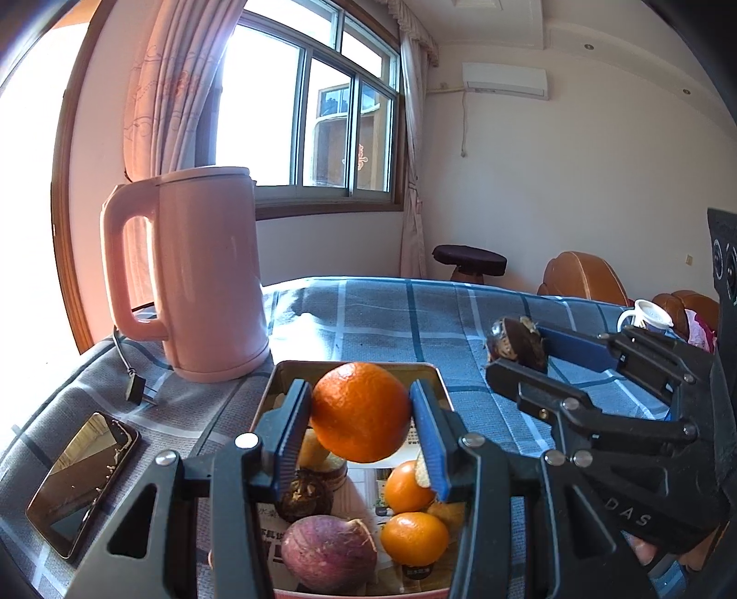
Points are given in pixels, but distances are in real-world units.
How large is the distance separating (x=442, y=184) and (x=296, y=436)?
2.672 metres

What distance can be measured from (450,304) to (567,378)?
21.4cm

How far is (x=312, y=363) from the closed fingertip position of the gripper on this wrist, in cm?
13.3

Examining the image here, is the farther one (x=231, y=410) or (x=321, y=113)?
(x=321, y=113)

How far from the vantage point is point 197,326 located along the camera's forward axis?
0.260m

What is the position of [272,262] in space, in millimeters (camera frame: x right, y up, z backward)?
(-410, 248, -1257)

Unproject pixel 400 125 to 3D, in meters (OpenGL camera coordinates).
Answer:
(0.337, 1.596, -1.963)

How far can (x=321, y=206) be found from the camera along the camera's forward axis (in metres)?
1.442

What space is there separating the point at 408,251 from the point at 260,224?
5.090 ft

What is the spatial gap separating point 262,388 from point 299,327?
12.4 centimetres

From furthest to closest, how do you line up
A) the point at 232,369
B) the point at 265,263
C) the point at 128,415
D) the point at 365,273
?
the point at 365,273, the point at 265,263, the point at 232,369, the point at 128,415

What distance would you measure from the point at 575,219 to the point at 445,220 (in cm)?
122.6

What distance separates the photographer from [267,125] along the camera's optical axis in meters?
1.075

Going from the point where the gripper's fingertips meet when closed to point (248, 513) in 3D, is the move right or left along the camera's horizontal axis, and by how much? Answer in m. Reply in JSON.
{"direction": "left", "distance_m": 0.026}

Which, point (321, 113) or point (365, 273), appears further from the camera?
point (365, 273)

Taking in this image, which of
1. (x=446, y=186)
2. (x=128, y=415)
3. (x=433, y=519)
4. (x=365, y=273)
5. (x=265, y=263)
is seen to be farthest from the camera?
(x=446, y=186)

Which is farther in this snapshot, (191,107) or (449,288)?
(191,107)

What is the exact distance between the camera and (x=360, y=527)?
0.112 metres

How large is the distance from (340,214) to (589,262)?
58.34 inches

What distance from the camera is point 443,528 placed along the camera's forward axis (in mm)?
127

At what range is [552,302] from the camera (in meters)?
0.429

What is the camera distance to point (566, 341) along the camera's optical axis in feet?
0.414

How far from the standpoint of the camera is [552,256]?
201.0 centimetres

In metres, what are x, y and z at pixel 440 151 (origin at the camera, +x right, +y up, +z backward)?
(0.740, 1.510, -2.211)

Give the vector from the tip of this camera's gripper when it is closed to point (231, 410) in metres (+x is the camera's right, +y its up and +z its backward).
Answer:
(-0.119, -0.053, -0.102)

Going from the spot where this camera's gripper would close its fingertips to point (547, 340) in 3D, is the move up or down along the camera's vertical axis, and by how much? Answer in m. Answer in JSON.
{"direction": "up", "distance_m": 0.021}

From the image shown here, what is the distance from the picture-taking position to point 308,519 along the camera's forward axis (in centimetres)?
11.8
